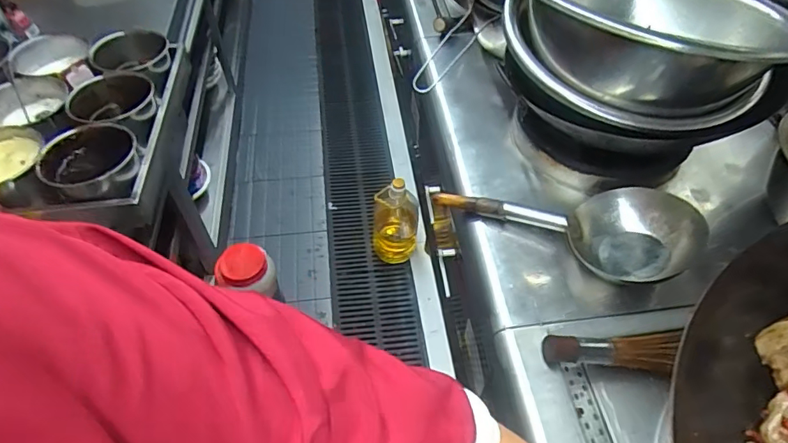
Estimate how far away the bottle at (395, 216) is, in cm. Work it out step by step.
Endpoints: (397, 177), (392, 264)
True size ≈ 29.8 cm
Size in the image = sqrt((397 - 392)^2 + (264 - 177)^2) = 87 px
Focal length ≈ 490 px
Depth = focal length * true size / size in the image = 490 * 29.8 / 87 = 167.8 cm
